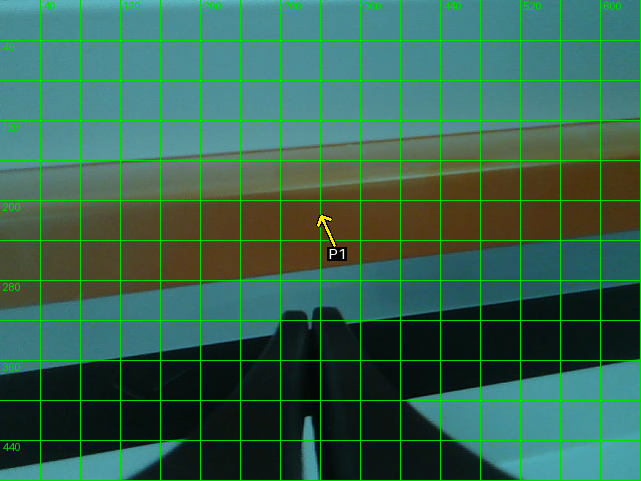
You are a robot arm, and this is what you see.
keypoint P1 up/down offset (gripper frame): up by 29 mm
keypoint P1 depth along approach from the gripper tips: 10 mm
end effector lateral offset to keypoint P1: right by 3 mm
